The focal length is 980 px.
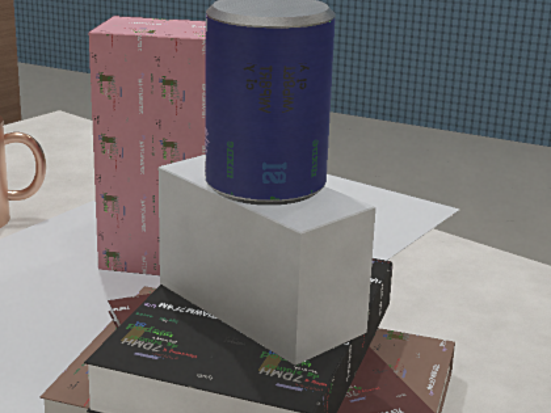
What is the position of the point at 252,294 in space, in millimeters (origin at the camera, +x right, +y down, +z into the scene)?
(-14, 52, 580)

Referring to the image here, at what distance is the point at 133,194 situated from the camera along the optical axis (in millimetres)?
793

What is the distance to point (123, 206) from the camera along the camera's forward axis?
79.9cm

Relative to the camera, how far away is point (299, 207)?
566 millimetres

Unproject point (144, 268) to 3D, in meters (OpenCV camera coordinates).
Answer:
(-0.110, 0.052, 0.817)

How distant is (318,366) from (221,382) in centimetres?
5.9

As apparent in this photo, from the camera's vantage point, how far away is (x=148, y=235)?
80.5cm

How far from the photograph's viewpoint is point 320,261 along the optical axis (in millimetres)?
553

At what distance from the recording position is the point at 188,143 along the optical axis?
769mm

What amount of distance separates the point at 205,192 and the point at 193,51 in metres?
0.186

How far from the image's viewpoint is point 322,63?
0.547 m

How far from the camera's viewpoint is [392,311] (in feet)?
2.554

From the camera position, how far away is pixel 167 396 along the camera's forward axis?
554 mm

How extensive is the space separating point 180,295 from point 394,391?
0.490 ft

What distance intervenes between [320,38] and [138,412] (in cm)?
23.8

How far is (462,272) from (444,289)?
3.9cm

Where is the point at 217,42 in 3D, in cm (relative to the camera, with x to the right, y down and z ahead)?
(-3.2, -9.1, 54.1)
